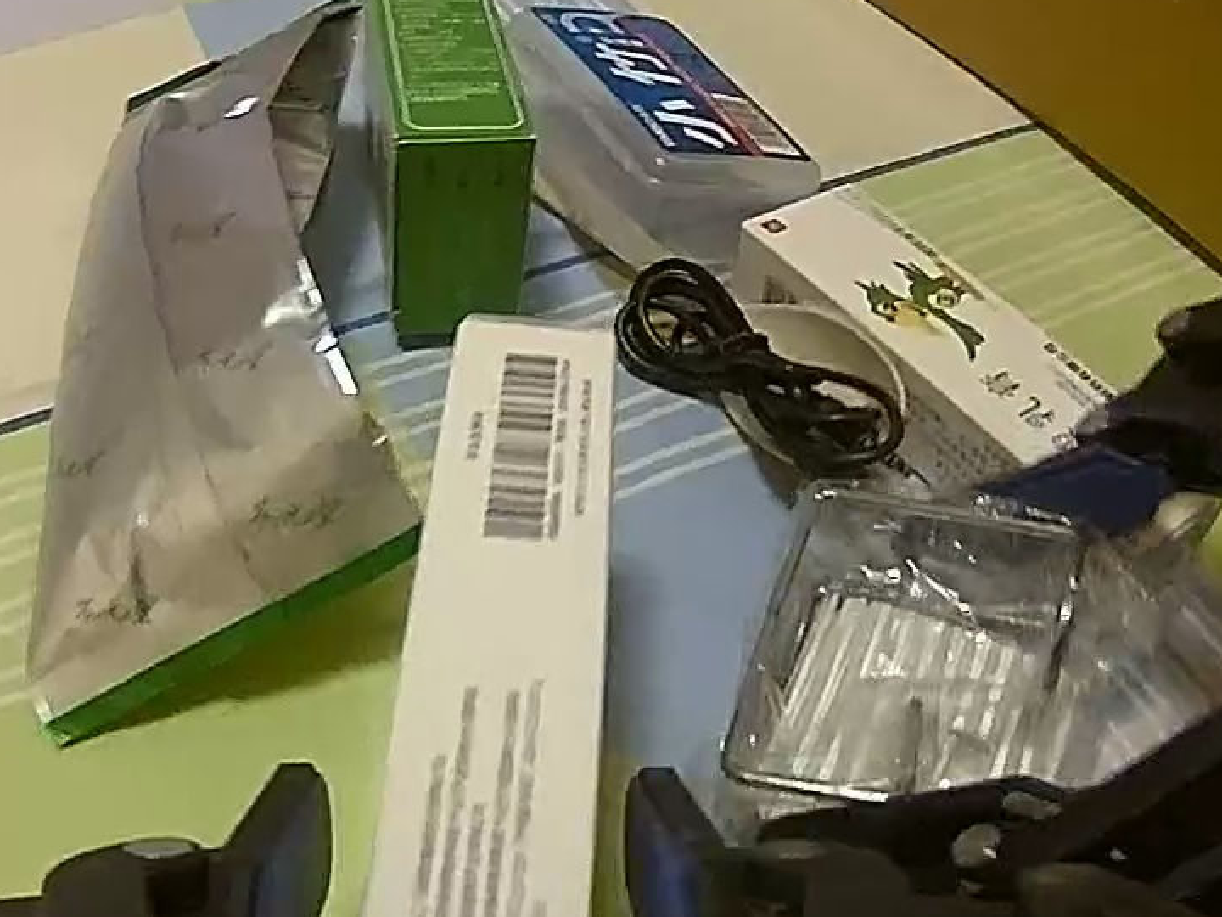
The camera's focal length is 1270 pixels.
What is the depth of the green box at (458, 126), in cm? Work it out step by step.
Physical size ≈ 3.3 cm
Edges: (376, 135), (528, 119)
Size in the image = √((528 - 376)² + (135 - 119)²) = 153 px
Depth = focal length · physical size / size in the image = 1270 · 3.3 / 153 = 27.4 cm
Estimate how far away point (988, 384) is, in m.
0.26
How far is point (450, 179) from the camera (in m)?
0.27
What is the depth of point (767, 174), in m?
0.30
